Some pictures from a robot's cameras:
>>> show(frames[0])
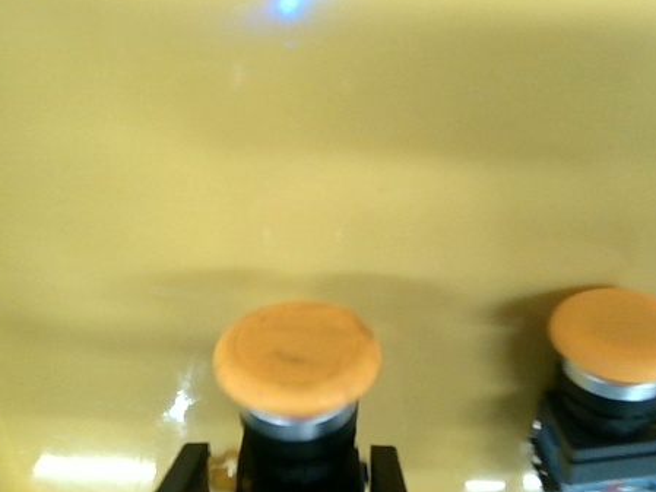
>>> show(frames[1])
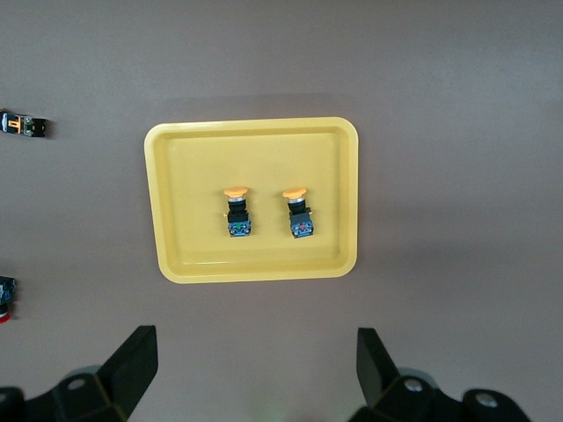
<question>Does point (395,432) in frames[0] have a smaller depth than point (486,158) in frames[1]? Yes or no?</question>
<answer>yes</answer>
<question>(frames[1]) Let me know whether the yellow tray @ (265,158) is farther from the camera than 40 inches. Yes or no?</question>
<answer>no</answer>
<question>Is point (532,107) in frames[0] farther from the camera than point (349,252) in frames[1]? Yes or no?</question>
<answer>no</answer>
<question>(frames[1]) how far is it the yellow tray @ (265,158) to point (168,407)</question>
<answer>20.6 inches</answer>
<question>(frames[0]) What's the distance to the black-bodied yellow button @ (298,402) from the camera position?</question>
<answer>4.8 inches</answer>
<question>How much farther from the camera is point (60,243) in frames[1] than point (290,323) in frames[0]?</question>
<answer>17.5 inches</answer>
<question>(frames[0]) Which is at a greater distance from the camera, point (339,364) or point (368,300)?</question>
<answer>point (368,300)</answer>
